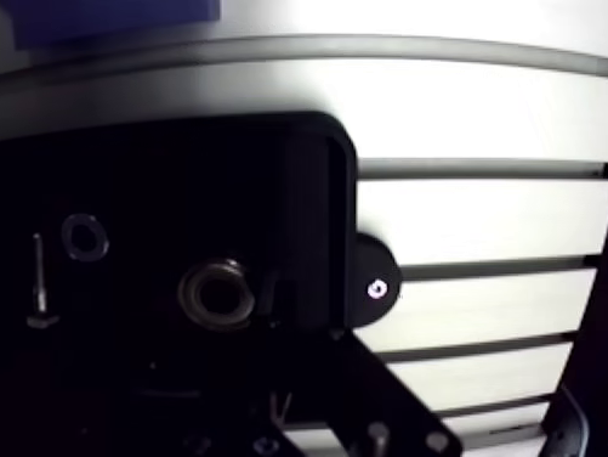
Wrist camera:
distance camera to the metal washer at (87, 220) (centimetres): 18.4
